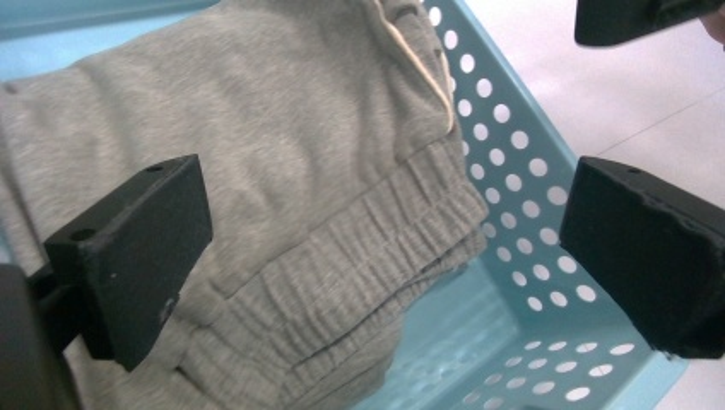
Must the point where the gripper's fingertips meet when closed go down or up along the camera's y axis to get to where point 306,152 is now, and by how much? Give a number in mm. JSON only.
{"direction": "up", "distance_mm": 19}

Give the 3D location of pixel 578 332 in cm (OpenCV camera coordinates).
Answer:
(9.9, 5.8, 16.9)

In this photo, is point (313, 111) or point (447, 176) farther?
point (313, 111)

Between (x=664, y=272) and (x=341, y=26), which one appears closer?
(x=664, y=272)

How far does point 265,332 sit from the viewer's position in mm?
145

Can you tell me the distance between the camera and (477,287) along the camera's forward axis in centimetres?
21.0

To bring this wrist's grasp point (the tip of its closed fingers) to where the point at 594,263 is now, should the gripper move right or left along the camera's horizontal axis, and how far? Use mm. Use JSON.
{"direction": "right", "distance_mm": 47}

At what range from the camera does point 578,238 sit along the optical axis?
86 mm

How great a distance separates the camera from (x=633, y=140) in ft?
1.002

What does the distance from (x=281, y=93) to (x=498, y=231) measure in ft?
0.439

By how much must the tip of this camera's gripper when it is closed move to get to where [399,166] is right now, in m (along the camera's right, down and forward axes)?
(0.011, -0.012, 0.055)

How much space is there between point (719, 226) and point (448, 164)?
10.6 centimetres

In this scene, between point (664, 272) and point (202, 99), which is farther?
point (202, 99)

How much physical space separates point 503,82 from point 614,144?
0.192 metres

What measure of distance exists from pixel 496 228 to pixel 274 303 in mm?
120

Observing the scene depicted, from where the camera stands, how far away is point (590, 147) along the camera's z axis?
0.939 feet

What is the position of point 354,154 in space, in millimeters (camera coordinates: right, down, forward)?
(-4, -23, 168)

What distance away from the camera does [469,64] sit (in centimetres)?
17.5

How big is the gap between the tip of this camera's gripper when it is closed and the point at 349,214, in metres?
0.054

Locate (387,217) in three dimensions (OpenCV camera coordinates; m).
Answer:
(0.011, 0.005, 0.161)

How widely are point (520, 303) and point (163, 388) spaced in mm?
172

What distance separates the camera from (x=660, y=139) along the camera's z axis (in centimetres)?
31.7

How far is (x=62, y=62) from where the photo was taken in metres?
0.188

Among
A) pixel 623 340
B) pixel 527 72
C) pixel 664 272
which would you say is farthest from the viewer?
pixel 527 72

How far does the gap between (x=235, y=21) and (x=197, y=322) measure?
154 millimetres

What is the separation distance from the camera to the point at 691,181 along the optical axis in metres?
0.307

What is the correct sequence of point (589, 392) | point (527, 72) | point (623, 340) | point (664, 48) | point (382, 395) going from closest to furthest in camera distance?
point (589, 392) < point (623, 340) < point (382, 395) < point (527, 72) < point (664, 48)
